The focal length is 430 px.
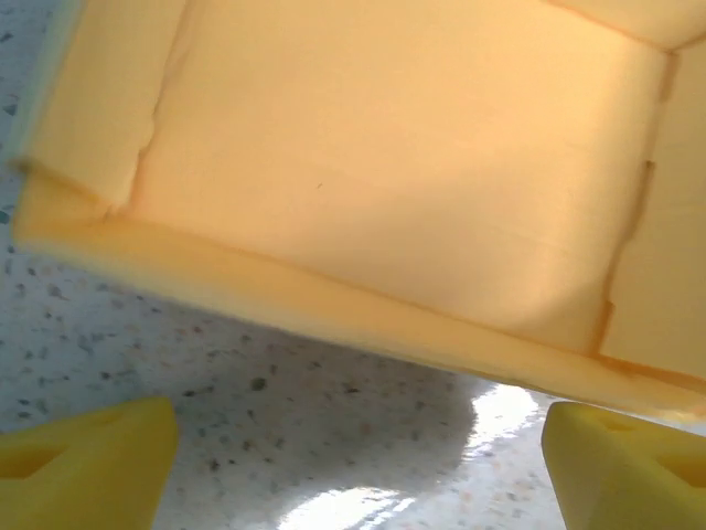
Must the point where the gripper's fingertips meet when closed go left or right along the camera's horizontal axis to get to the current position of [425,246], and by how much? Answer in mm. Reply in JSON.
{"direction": "right", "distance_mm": 19}

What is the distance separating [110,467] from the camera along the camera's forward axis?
0.071 m

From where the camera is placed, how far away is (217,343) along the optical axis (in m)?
0.110

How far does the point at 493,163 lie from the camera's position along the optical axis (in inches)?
4.87

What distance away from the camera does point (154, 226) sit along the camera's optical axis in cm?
10.7

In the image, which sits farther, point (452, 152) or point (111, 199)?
point (452, 152)

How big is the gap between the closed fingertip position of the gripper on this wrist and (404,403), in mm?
28

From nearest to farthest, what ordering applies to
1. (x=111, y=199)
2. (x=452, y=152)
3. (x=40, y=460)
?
1. (x=40, y=460)
2. (x=111, y=199)
3. (x=452, y=152)

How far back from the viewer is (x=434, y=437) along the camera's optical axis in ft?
0.388

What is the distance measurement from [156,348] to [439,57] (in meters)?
0.110

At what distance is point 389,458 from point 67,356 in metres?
0.086

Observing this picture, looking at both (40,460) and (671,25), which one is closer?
(40,460)

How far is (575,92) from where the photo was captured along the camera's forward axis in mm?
129

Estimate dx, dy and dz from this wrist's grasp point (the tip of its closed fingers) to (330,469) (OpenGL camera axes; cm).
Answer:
(-0.7, -2.0, -2.0)

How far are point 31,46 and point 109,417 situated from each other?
0.092 metres

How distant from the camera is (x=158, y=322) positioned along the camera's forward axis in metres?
0.108

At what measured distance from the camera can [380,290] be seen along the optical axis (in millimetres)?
117

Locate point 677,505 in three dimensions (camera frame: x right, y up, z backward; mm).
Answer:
(43, -32, -56)

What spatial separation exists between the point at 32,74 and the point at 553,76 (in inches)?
5.46

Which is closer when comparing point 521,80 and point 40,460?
point 40,460

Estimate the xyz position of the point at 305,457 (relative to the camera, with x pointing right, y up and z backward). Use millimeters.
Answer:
(-13, -51, -112)

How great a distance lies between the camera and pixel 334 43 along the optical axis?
117 millimetres

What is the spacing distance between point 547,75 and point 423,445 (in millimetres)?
114

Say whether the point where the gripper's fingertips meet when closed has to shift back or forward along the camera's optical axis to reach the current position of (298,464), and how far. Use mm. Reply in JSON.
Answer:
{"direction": "forward", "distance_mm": 19}

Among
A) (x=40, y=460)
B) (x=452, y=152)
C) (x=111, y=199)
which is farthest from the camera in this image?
(x=452, y=152)

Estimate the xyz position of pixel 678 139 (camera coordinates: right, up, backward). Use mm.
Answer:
(98, 37, -127)

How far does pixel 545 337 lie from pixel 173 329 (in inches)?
4.05
